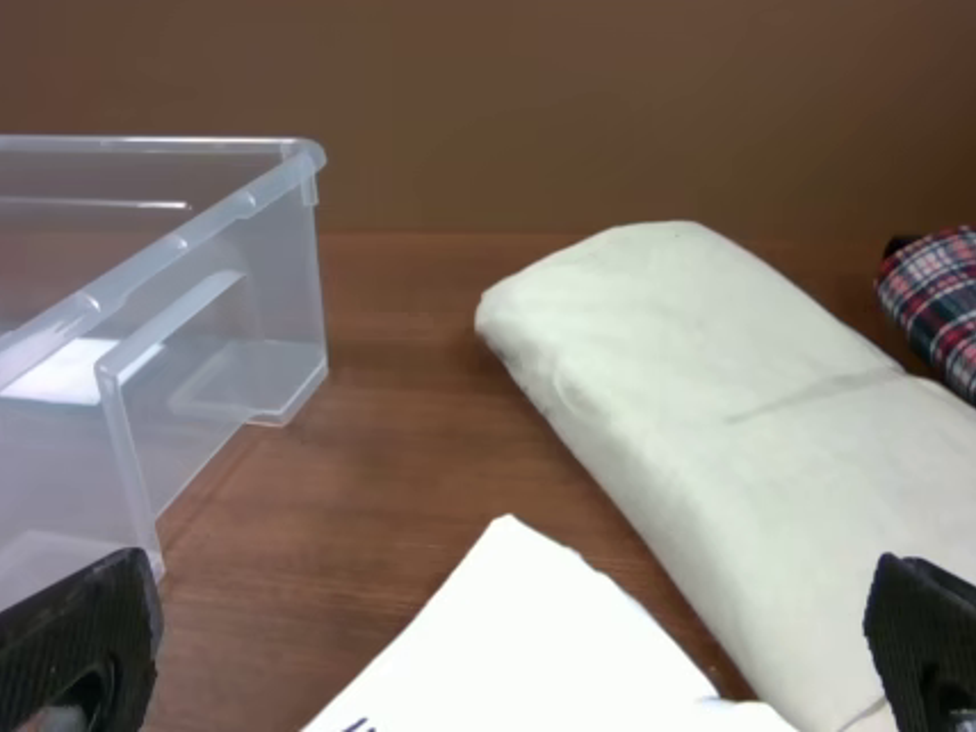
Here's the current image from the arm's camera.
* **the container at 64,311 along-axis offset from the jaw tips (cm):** 15.1
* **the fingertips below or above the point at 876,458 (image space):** below
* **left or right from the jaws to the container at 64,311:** left
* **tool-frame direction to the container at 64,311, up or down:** down
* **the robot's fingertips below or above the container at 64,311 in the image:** below
